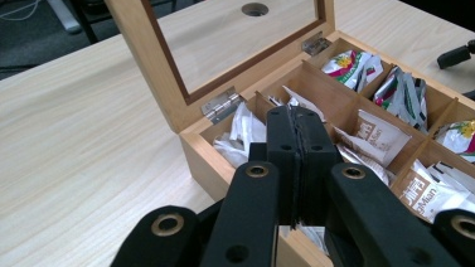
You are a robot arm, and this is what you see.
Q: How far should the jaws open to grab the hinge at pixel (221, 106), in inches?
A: 0.8
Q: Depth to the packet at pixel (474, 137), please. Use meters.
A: 0.245
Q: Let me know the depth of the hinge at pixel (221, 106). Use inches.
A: 9.7
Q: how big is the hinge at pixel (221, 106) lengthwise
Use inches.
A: 1.5
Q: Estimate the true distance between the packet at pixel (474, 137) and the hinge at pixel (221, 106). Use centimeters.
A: 23.0
